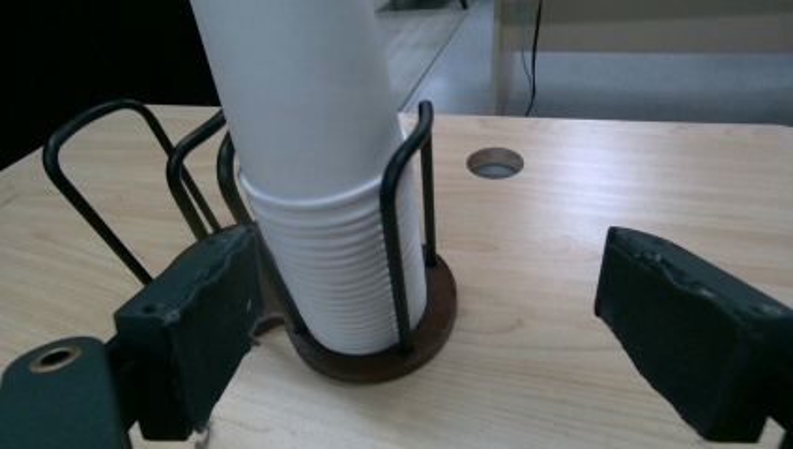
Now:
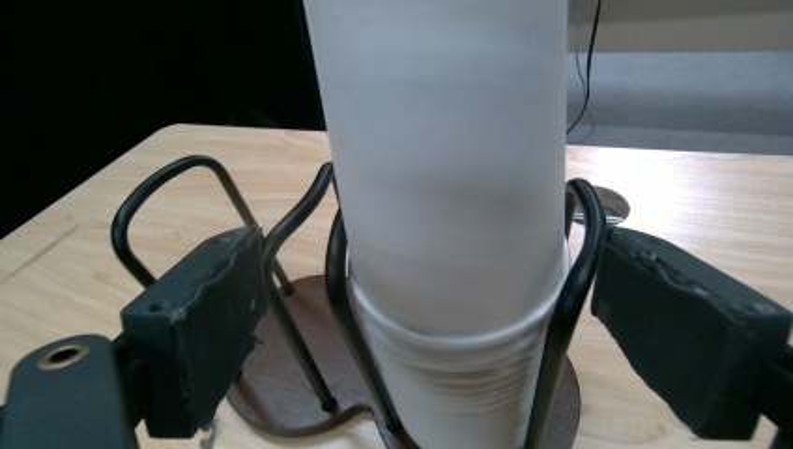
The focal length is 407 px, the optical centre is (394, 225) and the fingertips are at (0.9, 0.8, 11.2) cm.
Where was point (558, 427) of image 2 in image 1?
[434, 323]
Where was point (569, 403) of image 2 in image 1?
[446, 304]
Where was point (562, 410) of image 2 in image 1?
[439, 310]
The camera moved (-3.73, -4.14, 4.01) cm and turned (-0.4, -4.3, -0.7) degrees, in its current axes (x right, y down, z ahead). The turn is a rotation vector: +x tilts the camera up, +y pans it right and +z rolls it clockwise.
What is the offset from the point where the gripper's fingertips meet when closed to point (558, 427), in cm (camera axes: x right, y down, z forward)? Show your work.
In image 1: (434, 323)
Lens distortion: small
Without the rotation = (434, 323) rotated by (0.4, 4.3, 0.7) degrees = (464, 322)
Disparity in y = 322 - 427 = -105 px
Pixels from centre = 322 - 225 = 97 px
Depth = (focal length * move down - pixels from centre * move ahead) / disparity = (407 * (-4.14) - 97 * 4.01) / (-105) = (-1684.98 - 388.97) / (-105) = -2073.95 / (-105) = 19.8 cm
Right of the camera = (x - centre x) * depth / focal length = (558 - 394) * 19.8 / 407 = 8.0 cm
Down from the camera = (y - centre y) * depth / focal length = (427 - 225) * 19.8 / 407 = 9.8 cm
From the fingertips = (right, down, depth) - fingertips = (8.0, 9.8, 19.8) - (0.9, 0.8, 11.2) = (7.1, 9.0, 8.6) cm
Between the fingers? no
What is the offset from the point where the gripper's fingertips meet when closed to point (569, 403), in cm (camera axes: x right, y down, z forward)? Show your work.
In image 1: (446, 304)
Lens distortion: small
Without the rotation = (446, 304) rotated by (0.4, 4.3, 0.7) degrees = (476, 303)
Disparity in y = 303 - 403 = -100 px
Pixels from centre = 303 - 225 = 78 px
Depth = (focal length * move down - pixels from centre * move ahead) / disparity = (407 * (-4.14) - 78 * 4.01) / (-100) = (-1684.98 - 312.78) / (-100) = -1997.76 / (-100) = 20.0 cm
Right of the camera = (x - centre x) * depth / focal length = (569 - 394) * 20.0 / 407 = 8.6 cm
Down from the camera = (y - centre y) * depth / focal length = (403 - 225) * 20.0 / 407 = 8.7 cm
From the fingertips = (right, down, depth) - fingertips = (8.6, 8.7, 20.0) - (0.9, 0.8, 11.2) = (7.7, 7.9, 8.8) cm
Between the fingers? no
